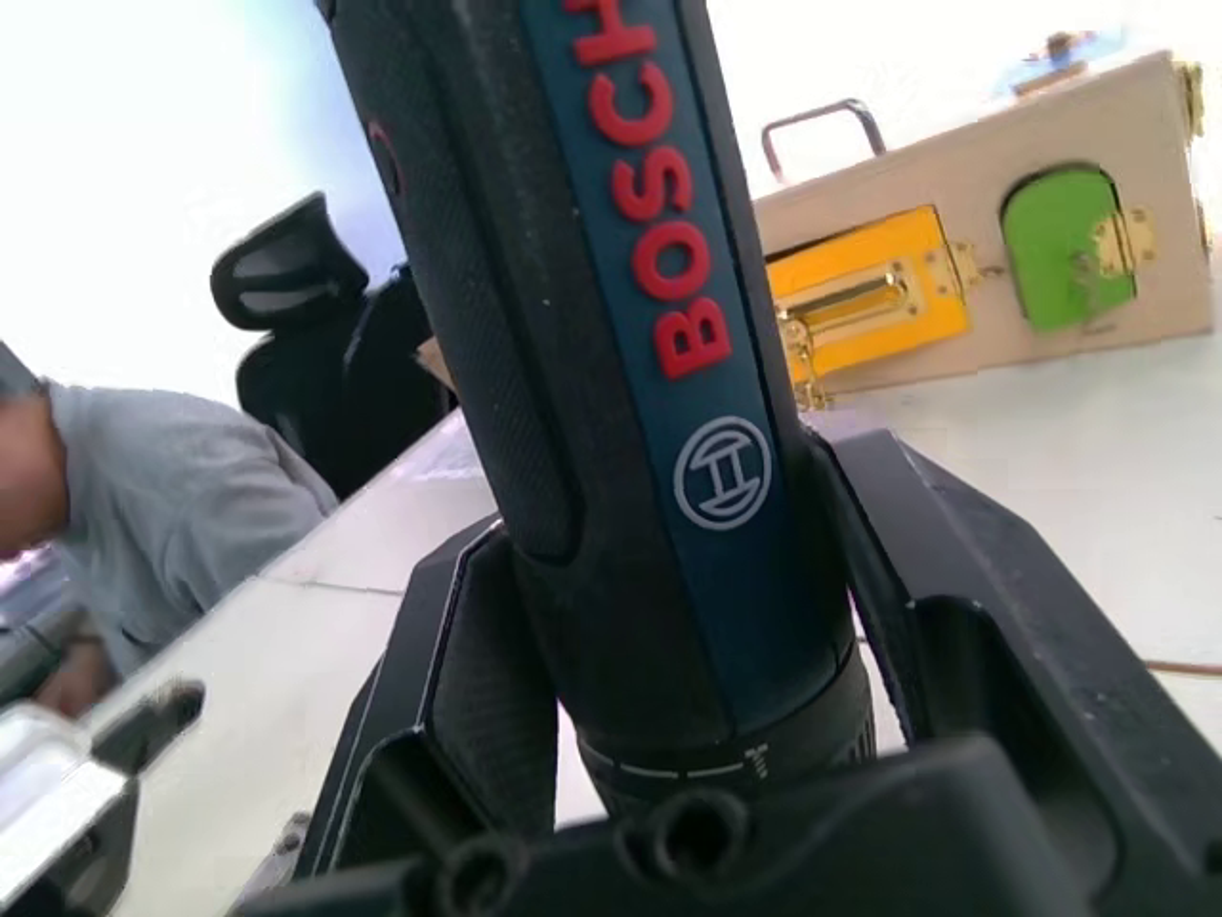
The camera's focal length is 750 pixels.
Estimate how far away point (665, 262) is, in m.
0.061
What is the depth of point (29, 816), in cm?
14.1
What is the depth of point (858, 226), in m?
0.336
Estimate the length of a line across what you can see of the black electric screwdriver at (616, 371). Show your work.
True span ≈ 3.0 cm
Opposite edges: (469, 422), (774, 317)
Apparent span = √((774 - 469)² + (422 - 317)²) = 323 px
